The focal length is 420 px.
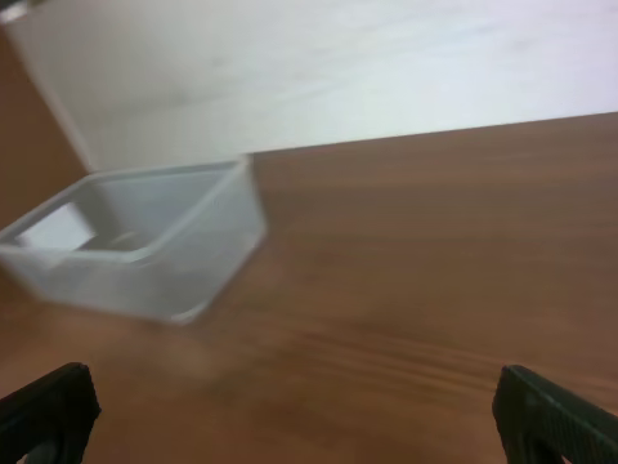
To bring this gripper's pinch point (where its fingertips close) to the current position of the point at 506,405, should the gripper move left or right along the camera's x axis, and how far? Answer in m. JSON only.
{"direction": "right", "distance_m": 0.047}

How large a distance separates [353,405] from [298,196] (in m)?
0.343

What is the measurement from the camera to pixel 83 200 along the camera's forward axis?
61.3 centimetres

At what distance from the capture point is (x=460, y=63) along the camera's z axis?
22.03 inches

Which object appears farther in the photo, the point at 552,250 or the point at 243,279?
the point at 243,279

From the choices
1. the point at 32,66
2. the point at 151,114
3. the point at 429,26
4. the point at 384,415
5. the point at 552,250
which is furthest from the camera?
the point at 32,66

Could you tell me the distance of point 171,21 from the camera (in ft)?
2.332

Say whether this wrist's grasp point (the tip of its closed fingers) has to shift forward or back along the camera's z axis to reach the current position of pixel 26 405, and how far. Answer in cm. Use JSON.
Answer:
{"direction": "back", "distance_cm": 2.5}

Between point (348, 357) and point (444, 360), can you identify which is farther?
point (348, 357)

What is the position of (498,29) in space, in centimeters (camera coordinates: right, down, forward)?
(23.3, -24.9, 51.8)

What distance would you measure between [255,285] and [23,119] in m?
0.853

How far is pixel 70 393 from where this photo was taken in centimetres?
8.3

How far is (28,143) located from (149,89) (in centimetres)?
37.1

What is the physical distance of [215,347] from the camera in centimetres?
37.4

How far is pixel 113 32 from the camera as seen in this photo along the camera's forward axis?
0.781 metres

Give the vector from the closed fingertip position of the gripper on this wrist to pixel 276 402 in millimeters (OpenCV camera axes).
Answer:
(-20, 91, 211)

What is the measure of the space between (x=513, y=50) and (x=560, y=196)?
0.223 metres

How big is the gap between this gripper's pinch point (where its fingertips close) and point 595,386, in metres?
0.239

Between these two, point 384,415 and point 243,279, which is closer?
point 384,415

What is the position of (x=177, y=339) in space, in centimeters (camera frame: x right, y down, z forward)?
(-12.8, 10.4, 40.0)

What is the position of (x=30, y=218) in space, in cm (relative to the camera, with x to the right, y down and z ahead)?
(-38.1, -1.8, 55.0)

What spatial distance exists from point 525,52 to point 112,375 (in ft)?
1.938

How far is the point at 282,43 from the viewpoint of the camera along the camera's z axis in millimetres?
647

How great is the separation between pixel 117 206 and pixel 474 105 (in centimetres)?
54.5

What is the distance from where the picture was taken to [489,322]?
12.23 inches

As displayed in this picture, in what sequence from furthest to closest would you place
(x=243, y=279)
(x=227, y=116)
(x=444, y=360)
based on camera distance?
(x=227, y=116) → (x=243, y=279) → (x=444, y=360)

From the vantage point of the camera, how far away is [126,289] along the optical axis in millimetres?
410
